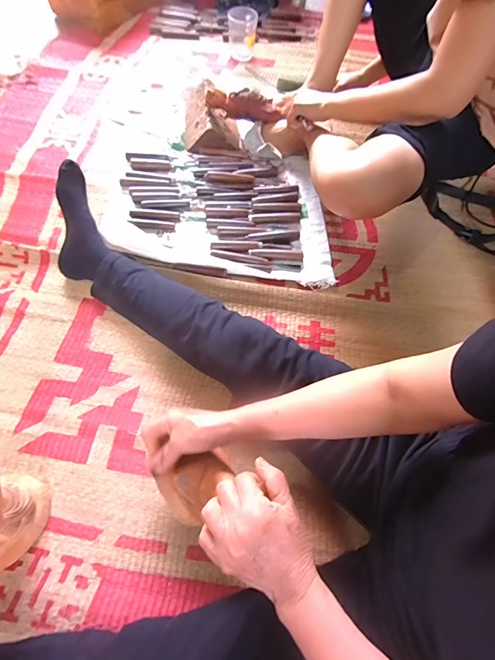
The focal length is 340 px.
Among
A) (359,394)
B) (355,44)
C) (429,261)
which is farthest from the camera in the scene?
(355,44)

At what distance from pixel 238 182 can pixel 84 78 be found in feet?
1.845

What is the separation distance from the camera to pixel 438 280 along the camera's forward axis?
27.93 inches

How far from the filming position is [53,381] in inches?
23.12

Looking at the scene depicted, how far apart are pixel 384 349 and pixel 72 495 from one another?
1.893 feet

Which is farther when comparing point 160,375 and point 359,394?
point 160,375

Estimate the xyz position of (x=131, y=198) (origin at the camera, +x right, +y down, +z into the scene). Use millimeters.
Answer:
(-258, -292, 764)

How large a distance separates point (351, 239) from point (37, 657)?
821mm

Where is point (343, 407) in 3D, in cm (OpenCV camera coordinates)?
(10.7, 8.7, 38.5)

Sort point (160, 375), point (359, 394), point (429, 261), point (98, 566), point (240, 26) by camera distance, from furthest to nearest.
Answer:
1. point (240, 26)
2. point (429, 261)
3. point (160, 375)
4. point (98, 566)
5. point (359, 394)

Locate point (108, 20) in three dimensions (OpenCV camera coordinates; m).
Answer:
(-0.414, -0.918, 1.019)

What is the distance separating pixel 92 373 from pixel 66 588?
30.5 cm

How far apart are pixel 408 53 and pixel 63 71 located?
892mm

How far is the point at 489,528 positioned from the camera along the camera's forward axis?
228 mm

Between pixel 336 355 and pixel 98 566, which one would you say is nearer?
pixel 98 566

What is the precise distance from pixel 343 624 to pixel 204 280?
54.1 cm

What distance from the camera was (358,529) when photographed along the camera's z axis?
510 mm

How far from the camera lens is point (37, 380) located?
1.923 ft

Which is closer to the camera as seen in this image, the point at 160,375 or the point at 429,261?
the point at 160,375

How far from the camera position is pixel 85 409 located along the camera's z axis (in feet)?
1.866

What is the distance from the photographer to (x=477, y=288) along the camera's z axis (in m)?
0.705

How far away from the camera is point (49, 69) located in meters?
0.939

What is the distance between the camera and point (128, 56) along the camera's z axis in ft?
3.294
